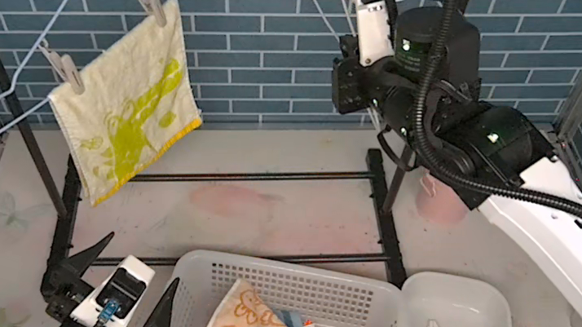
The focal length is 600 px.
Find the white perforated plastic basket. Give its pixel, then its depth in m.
(345, 302), 0.919 m
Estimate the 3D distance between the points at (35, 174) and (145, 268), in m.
0.50
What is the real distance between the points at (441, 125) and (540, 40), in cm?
73.3
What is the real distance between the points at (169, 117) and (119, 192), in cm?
14.8
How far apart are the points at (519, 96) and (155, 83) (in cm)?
76.5
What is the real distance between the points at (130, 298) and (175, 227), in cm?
57.1
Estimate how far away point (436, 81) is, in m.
0.51
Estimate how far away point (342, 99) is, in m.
0.64
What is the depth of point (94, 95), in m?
0.77
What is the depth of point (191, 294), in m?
0.93
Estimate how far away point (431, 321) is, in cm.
94.8
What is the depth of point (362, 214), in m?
1.10
